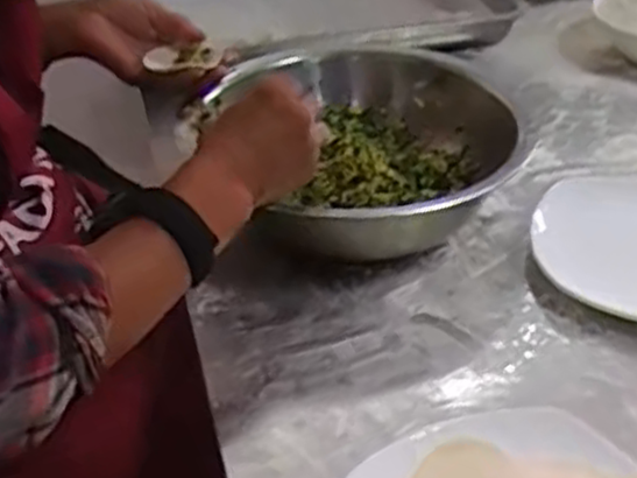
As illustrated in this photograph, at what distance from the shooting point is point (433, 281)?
67.9 centimetres

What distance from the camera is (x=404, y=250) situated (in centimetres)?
68.4

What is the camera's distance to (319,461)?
536mm

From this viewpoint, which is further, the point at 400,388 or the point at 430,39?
the point at 430,39

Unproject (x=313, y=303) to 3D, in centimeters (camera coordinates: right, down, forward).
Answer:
(-0.3, 4.8, 65.1)

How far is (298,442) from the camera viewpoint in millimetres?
550

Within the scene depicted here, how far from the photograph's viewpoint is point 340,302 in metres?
0.66

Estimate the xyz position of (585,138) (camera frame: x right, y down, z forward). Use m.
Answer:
(0.259, -0.098, 0.857)

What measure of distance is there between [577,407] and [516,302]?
107 mm

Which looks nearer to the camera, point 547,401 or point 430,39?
point 547,401

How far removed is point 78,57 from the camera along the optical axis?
30.01 inches

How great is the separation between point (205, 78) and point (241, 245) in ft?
0.64

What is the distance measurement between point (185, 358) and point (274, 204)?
17.6 centimetres

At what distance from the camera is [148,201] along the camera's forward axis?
54.9 centimetres

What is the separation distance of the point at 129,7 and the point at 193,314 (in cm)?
26.9

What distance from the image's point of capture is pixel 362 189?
71.8cm

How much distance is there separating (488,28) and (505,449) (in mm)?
638

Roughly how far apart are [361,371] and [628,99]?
495mm

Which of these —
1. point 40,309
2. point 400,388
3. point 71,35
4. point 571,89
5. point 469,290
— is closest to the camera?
point 40,309

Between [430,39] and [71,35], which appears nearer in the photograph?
[71,35]

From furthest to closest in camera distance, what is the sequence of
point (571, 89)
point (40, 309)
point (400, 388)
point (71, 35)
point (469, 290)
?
point (571, 89) → point (71, 35) → point (469, 290) → point (400, 388) → point (40, 309)

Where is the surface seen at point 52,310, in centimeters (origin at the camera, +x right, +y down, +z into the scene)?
(-13.8, 3.7, 45.6)

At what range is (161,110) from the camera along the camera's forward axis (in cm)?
94.4
